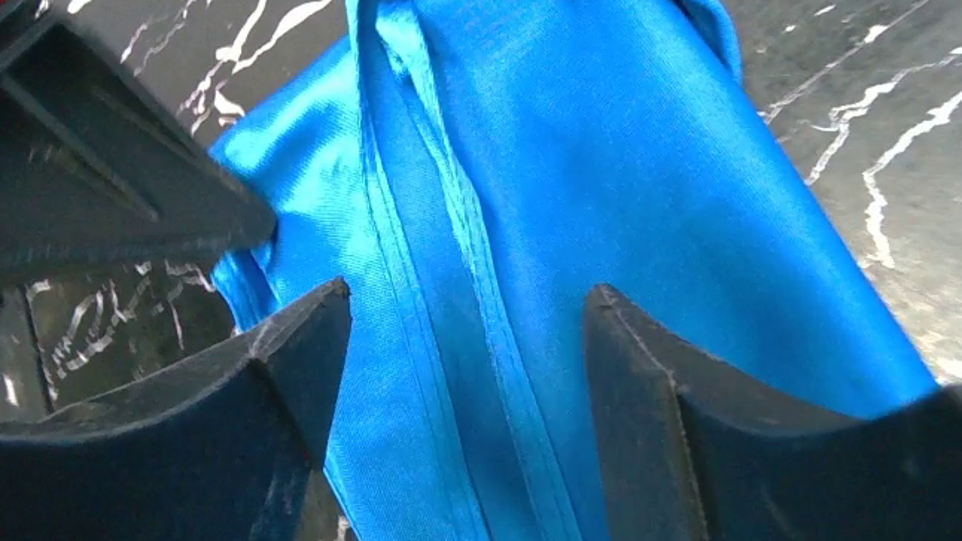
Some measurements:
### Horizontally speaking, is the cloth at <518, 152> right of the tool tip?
yes

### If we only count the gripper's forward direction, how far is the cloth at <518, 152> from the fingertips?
Around 1.6 in forward.

